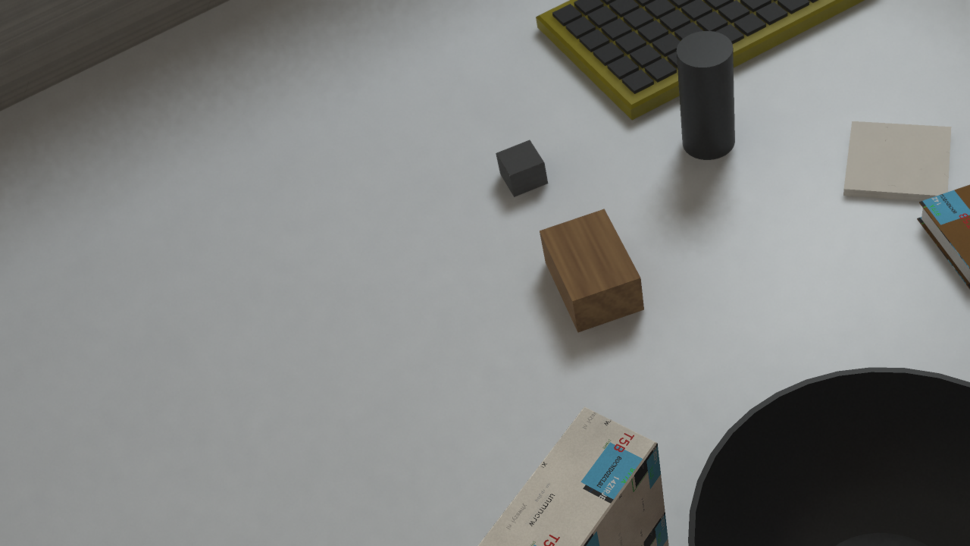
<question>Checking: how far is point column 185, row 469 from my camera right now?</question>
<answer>approx. 0.780m</answer>
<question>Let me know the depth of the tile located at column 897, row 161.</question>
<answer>approx. 0.840m</answer>
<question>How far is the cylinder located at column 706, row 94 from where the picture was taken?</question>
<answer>approx. 0.832m</answer>
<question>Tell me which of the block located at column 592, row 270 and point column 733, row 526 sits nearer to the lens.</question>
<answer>point column 733, row 526</answer>
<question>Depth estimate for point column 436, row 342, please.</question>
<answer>approx. 0.812m</answer>
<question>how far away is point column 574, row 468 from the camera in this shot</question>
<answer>approx. 0.550m</answer>
